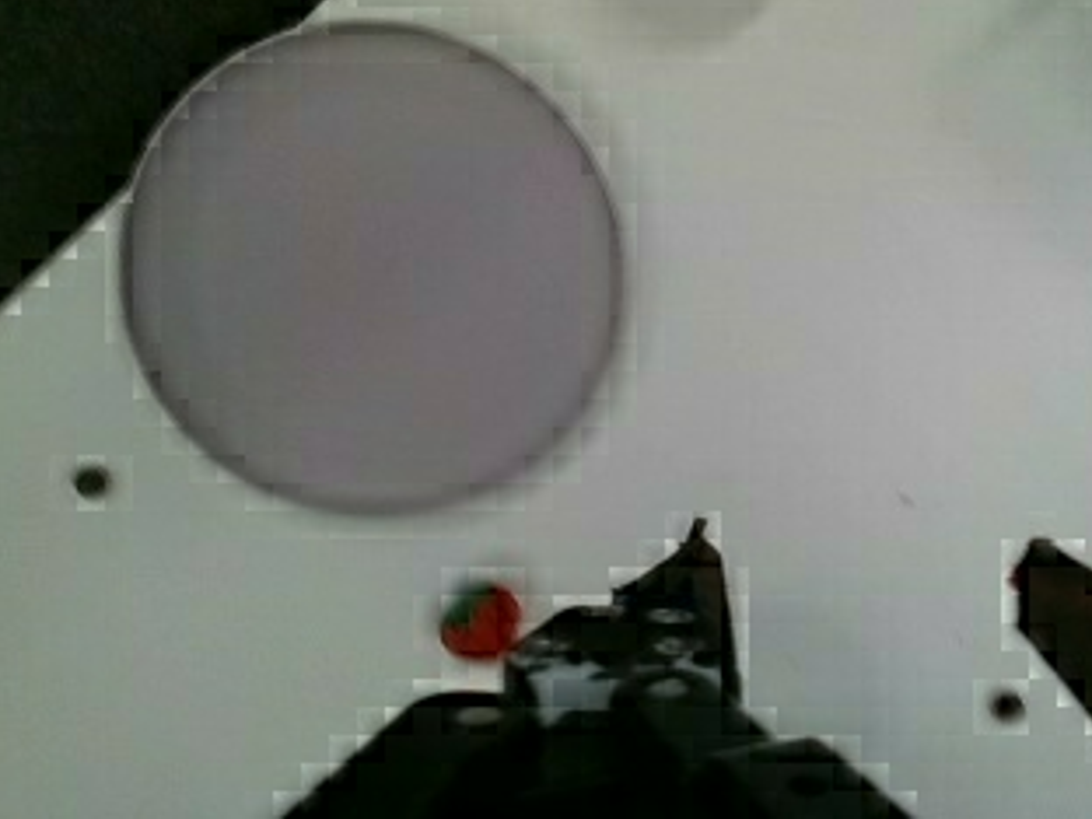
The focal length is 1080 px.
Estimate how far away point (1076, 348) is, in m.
0.551
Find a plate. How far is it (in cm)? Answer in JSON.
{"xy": [376, 271], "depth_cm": 53.1}
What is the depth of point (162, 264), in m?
0.525
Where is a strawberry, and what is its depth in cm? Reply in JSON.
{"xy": [484, 617], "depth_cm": 54.1}
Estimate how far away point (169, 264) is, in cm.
52.5
